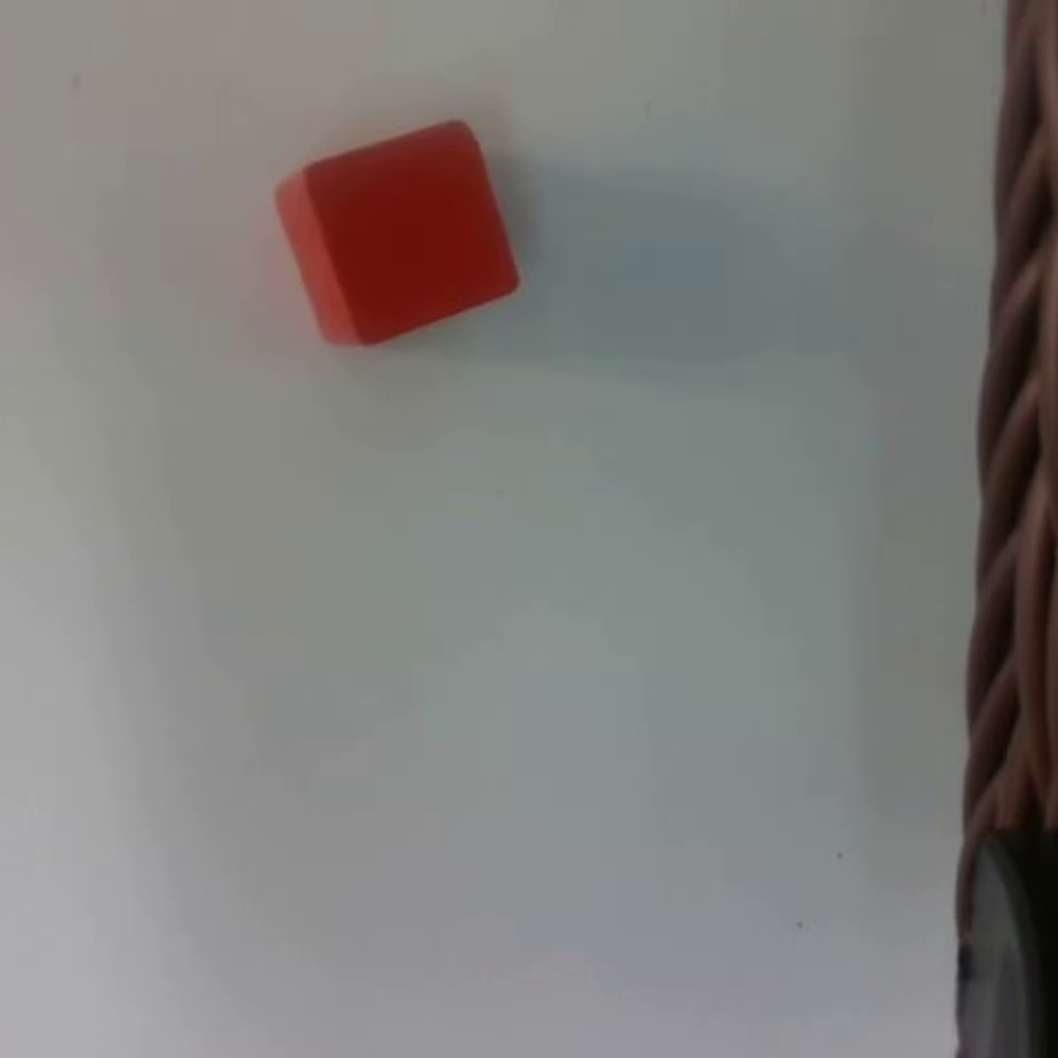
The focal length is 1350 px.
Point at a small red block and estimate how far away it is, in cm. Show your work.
Location: (395, 230)
Edge pixels: (301, 266), (497, 206)
Size in pixels = √((497 - 301)² + (266 - 206)²) = 205 px
Physical size ≈ 3.5 cm
Depth = focal length · physical size / size in pixels = 1350 · 3.5 / 205 = 23.0 cm
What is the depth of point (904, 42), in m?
0.282
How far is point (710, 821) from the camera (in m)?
0.292
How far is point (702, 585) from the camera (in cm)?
28.2
